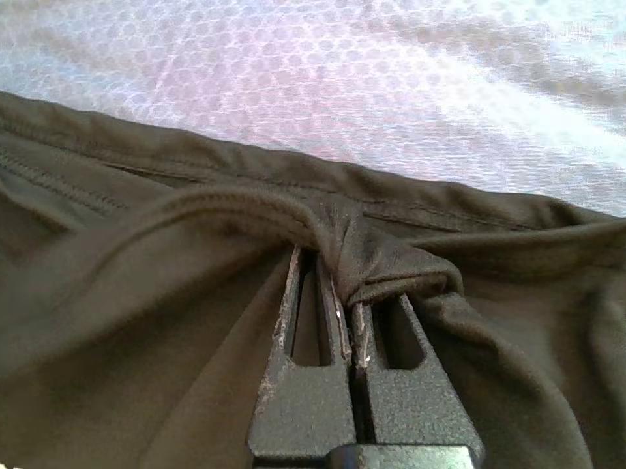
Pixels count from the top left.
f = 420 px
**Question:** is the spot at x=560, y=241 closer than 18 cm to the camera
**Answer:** yes

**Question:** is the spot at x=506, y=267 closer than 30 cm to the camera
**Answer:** yes

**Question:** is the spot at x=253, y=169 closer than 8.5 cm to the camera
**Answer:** no

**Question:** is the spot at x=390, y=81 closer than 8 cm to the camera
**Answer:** no

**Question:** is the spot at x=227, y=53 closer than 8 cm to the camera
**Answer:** no

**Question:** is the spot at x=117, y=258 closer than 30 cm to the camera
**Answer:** yes

